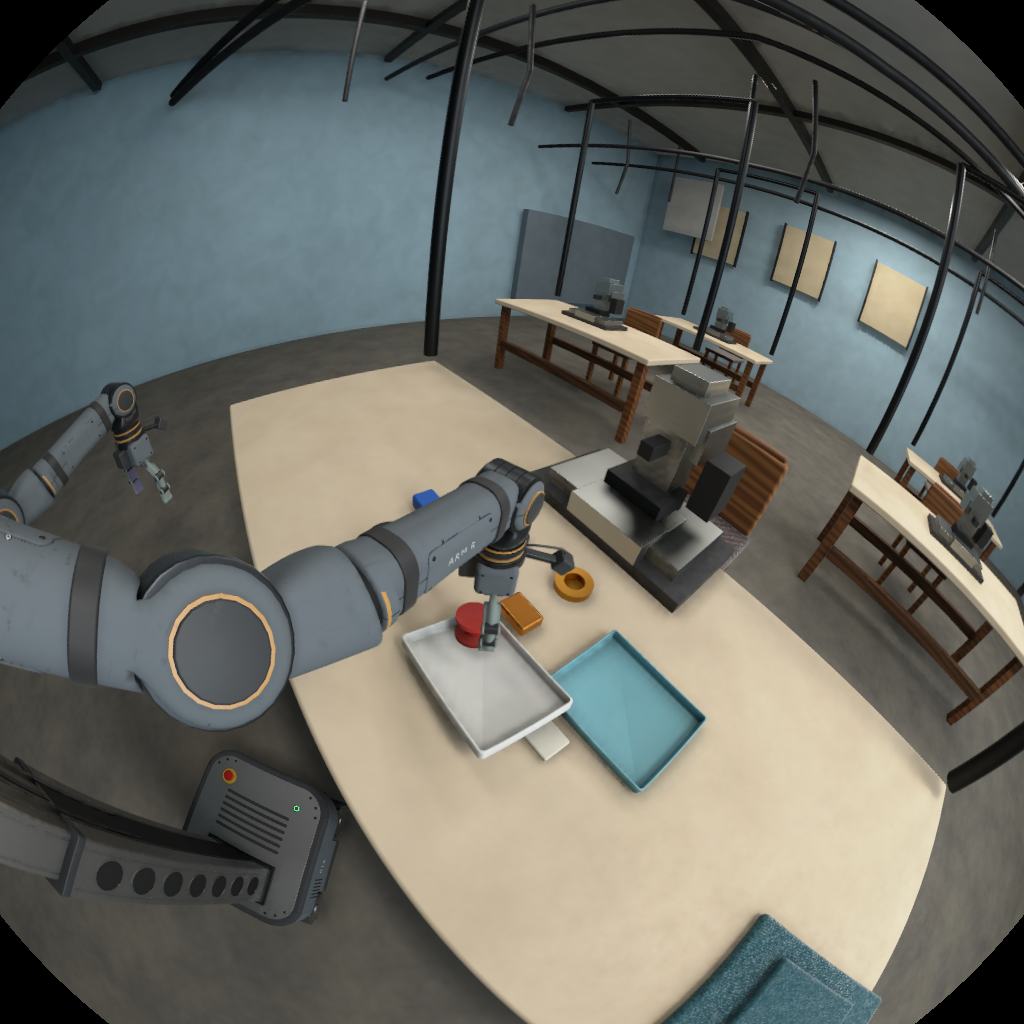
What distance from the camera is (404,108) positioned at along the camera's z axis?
293.7 cm

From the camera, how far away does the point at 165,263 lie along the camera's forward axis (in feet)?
8.331

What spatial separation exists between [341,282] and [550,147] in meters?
3.638

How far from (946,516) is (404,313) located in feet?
21.786

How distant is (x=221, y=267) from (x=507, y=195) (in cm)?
416.3

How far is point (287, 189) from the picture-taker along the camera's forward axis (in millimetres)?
2945

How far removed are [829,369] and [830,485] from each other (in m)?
3.277

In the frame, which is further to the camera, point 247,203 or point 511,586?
point 247,203

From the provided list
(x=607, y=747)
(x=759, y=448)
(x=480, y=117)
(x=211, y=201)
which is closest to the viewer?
(x=607, y=747)

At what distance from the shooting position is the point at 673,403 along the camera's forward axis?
838 millimetres

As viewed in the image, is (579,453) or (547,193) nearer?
(579,453)

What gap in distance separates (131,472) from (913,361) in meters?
3.655

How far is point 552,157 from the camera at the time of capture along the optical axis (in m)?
4.482

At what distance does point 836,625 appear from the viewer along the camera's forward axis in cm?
176.5

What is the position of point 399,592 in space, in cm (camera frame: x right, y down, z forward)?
(-7.8, 5.6, 26.1)

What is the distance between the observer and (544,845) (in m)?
0.432

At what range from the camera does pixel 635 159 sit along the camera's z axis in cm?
518.9

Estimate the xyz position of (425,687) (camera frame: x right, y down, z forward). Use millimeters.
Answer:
(-148, 301, 617)

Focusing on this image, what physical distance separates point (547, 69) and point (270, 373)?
16.077ft

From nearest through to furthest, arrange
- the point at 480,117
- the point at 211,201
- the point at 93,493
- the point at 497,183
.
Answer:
the point at 93,493 < the point at 211,201 < the point at 480,117 < the point at 497,183

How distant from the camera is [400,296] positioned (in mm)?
4823

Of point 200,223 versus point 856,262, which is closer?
point 200,223

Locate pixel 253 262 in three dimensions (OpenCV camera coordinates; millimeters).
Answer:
(-3070, -2964, 3287)
